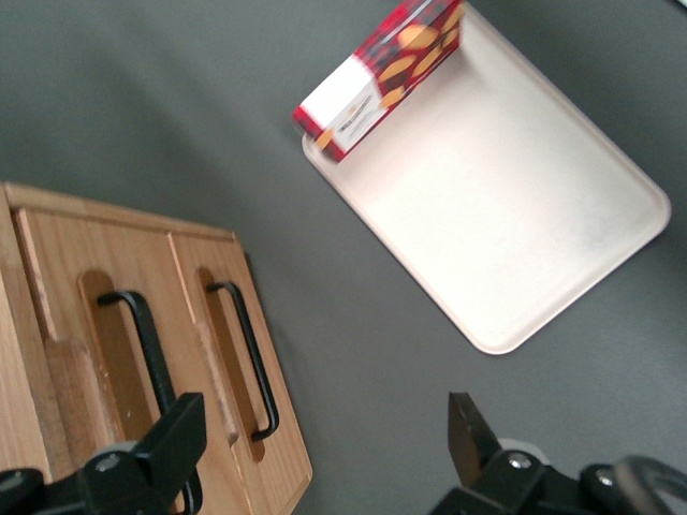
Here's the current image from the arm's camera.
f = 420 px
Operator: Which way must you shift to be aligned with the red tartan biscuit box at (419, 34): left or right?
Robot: From what I can see, right.
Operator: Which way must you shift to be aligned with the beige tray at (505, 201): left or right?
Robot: From what I can see, right.
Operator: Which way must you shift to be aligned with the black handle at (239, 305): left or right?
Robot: From what I can see, left.
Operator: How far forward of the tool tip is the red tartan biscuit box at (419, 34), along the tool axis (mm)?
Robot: 301 mm.
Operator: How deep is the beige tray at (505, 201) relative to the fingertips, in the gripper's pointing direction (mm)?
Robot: Something like 357 mm.
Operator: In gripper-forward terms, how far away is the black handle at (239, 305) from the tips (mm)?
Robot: 276 mm forward.
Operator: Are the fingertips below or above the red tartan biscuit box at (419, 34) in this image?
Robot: The fingertips appear below the red tartan biscuit box at (419, 34) in the image.
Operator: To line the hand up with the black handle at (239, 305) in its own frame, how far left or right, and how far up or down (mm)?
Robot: In the gripper frame, pointing the fingers straight at the black handle at (239, 305) calls for a shift of 106 mm left and 32 mm down.
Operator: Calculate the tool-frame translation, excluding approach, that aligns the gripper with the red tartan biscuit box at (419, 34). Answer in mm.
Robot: It's 80 mm right and 246 mm up in the gripper's frame.
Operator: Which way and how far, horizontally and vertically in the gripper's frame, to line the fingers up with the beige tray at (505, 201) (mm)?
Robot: The alignment correction needed for the beige tray at (505, 201) in the gripper frame is 197 mm right and 77 mm up.
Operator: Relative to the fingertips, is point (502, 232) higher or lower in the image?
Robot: In the image, point (502, 232) appears higher than the fingertips.
